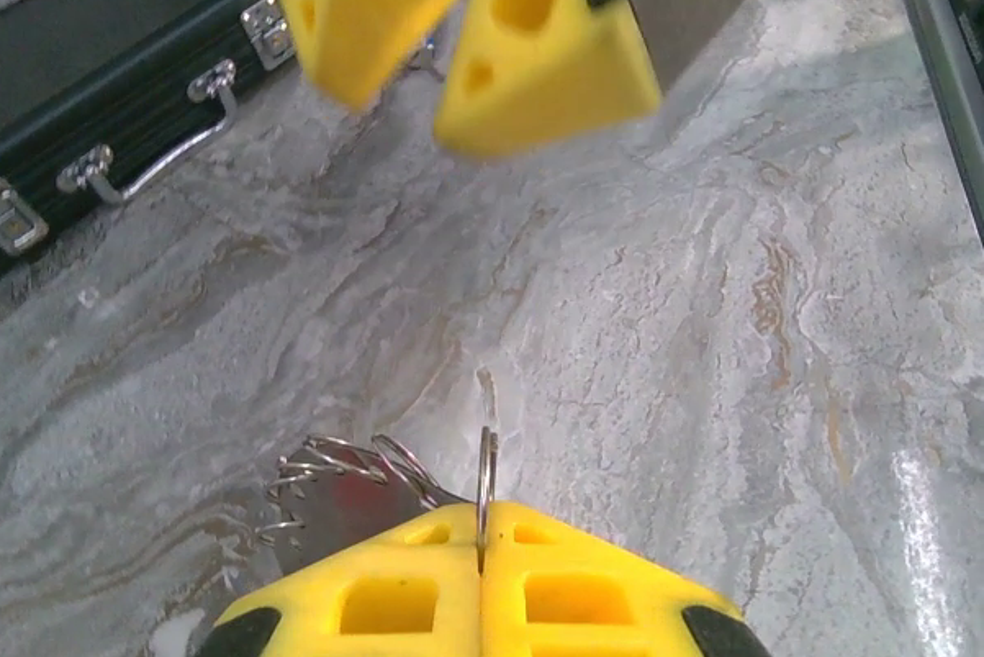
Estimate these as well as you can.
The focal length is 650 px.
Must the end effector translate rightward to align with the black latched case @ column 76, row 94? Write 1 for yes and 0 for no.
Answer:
0
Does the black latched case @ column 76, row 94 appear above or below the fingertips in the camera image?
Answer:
above
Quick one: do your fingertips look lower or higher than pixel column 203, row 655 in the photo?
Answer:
higher
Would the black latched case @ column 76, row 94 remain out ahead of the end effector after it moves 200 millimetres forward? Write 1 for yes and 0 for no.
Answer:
1
